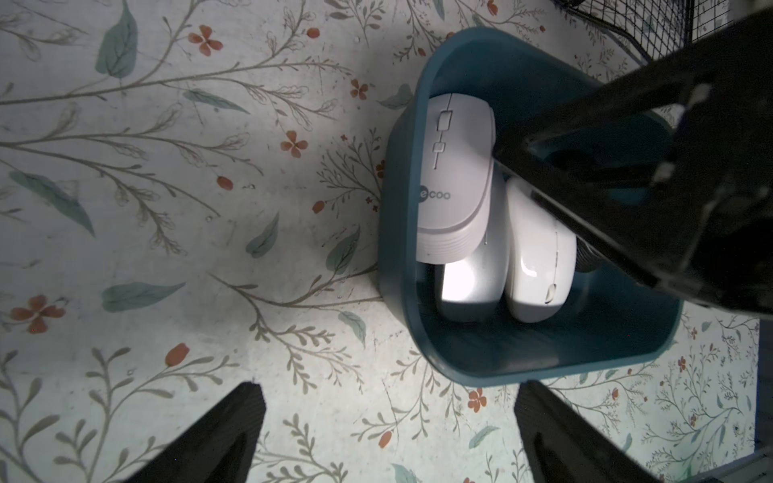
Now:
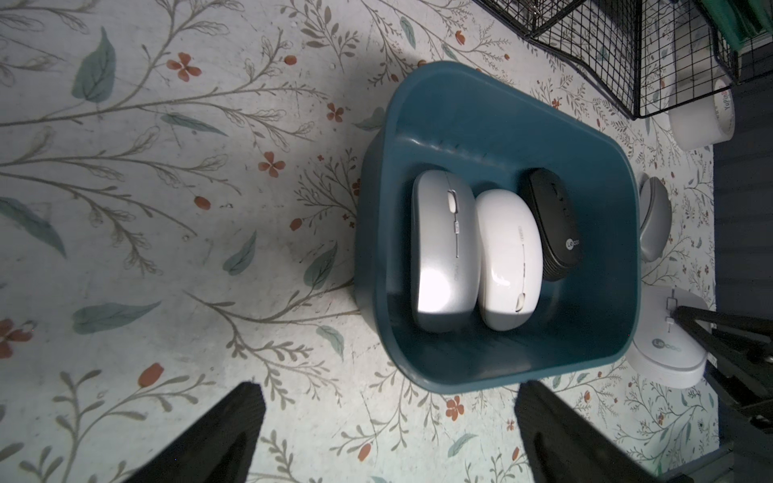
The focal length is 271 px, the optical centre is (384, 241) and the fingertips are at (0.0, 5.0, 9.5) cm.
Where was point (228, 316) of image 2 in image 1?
[251, 299]
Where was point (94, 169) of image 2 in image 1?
[119, 147]
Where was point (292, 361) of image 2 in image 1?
[314, 346]
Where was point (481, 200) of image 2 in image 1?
[511, 184]
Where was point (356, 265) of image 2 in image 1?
[380, 251]
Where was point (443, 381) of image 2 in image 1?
[467, 372]
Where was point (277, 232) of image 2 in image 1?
[300, 215]
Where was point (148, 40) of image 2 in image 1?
[169, 12]
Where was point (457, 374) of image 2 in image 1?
[481, 366]
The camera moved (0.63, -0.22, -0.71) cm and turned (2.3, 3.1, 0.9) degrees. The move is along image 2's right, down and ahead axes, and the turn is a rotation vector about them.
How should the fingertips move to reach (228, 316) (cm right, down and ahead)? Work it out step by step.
Same point in image 1: (251, 299)
Lens distortion: small
Without the rotation = (251, 299) rotated by (-2.3, -3.1, -0.9) degrees = (232, 315)
Disparity in x = 232 - 228 = 4 px, too small to triangulate
Depth: about 15.1 cm
Right of the camera: about -8.7 cm
Down from the camera: about 3.9 cm
From the fingertips = (right, down, depth) - fingertips = (-8.7, 3.9, 15.1) - (0.0, 5.0, 9.5) = (-8.7, -1.1, 5.6) cm
Between the fingers? no
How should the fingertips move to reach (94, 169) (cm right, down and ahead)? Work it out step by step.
Same point in image 1: (119, 147)
Lens distortion: small, but non-square pixels can throw off triangulation
Depth: about 12.8 cm
Right of the camera: about -13.8 cm
Down from the camera: about -3.2 cm
From the fingertips = (right, down, depth) - fingertips = (-13.8, -3.2, 12.8) - (0.0, 5.0, 9.5) = (-13.8, -8.2, 3.3) cm
Between the fingers? no
